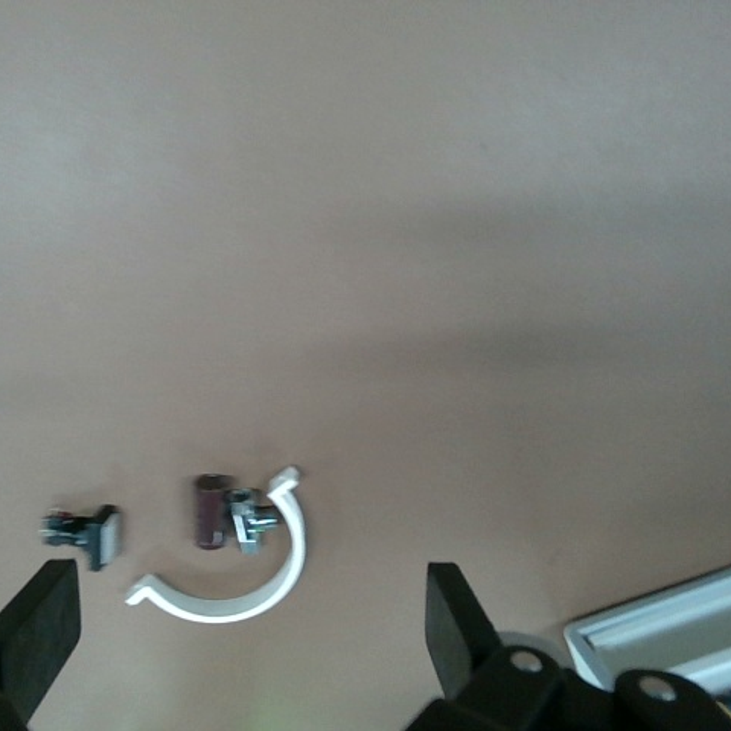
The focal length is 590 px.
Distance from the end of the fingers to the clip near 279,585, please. 0.407 m
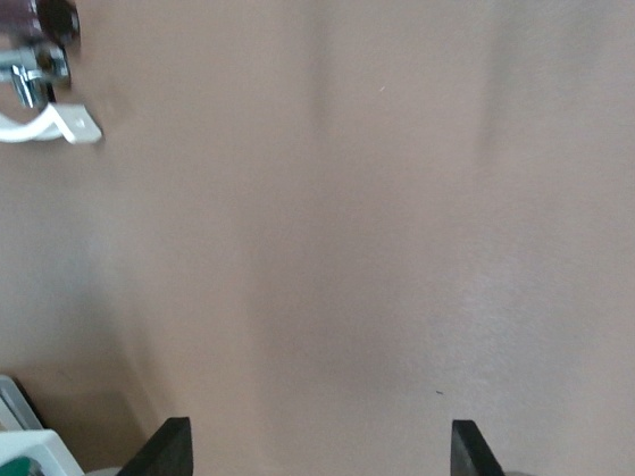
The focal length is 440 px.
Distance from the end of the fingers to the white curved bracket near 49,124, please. 0.287 m
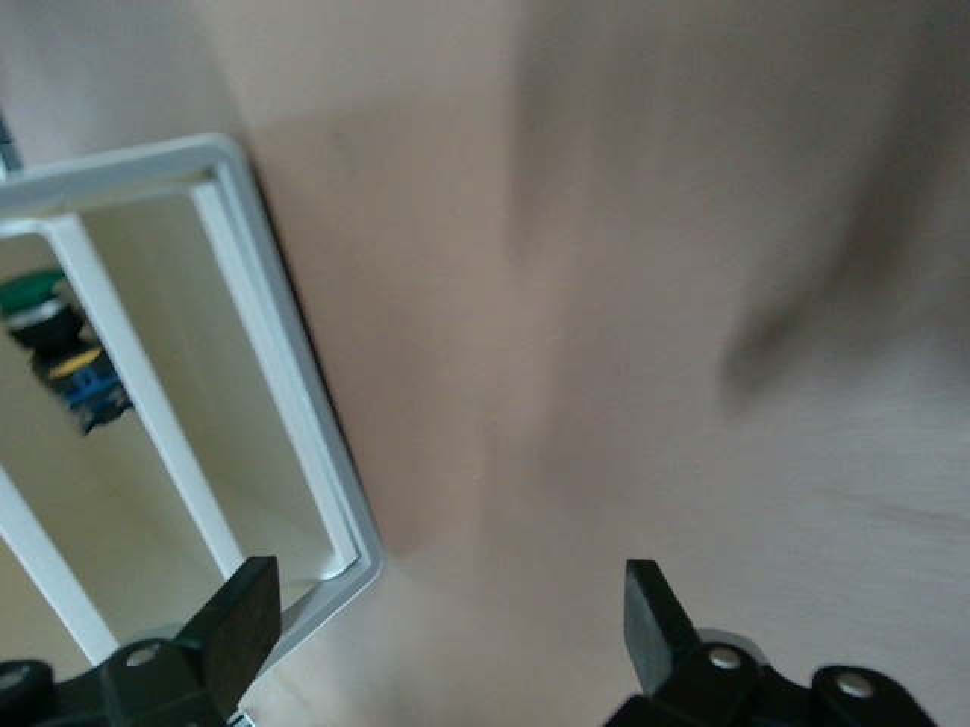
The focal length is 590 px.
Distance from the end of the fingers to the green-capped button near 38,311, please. 0.246 m
